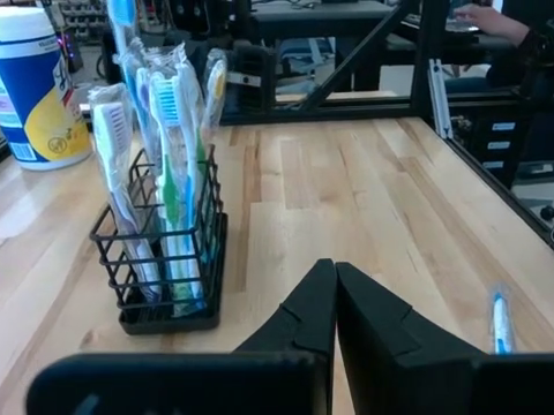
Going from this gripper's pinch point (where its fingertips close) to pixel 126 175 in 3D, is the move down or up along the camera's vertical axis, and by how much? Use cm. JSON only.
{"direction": "up", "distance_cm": 4.0}

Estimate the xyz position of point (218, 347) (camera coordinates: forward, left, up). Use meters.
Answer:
(0.310, 0.048, -0.116)

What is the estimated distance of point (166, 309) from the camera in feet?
1.05

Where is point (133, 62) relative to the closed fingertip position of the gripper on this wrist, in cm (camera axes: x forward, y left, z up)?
(12.5, 10.4, 10.9)

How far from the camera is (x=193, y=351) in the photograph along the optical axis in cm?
30.9

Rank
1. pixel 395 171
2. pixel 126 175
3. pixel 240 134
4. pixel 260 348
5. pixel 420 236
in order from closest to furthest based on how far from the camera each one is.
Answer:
1. pixel 260 348
2. pixel 126 175
3. pixel 420 236
4. pixel 395 171
5. pixel 240 134

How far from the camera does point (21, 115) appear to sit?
1.774ft

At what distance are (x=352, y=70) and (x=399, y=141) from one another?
154 millimetres

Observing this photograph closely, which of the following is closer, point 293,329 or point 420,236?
point 293,329

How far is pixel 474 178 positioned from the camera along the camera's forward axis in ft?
1.66

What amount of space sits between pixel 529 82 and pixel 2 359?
2.831 ft

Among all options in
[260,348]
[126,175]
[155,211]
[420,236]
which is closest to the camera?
[260,348]

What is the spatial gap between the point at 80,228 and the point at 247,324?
0.26 metres

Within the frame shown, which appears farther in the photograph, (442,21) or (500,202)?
(442,21)

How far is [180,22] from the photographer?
414 mm

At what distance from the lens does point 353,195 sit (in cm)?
48.8

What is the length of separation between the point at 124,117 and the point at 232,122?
51.1 cm

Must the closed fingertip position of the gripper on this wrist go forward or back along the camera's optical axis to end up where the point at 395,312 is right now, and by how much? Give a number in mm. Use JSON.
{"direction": "back", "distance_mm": 37}

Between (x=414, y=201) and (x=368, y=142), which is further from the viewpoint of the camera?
(x=368, y=142)

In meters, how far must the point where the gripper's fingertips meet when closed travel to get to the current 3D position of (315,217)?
0.35

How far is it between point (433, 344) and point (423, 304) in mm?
300

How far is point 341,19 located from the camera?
95.2 cm

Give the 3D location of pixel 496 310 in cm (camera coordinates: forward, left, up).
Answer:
(31.7, -19.5, -9.2)

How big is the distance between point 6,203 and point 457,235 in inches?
22.53

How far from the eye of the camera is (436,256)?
0.38 metres

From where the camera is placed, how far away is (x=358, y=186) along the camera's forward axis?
50.7cm

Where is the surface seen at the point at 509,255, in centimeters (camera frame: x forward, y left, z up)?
(37.5, -24.5, -5.0)
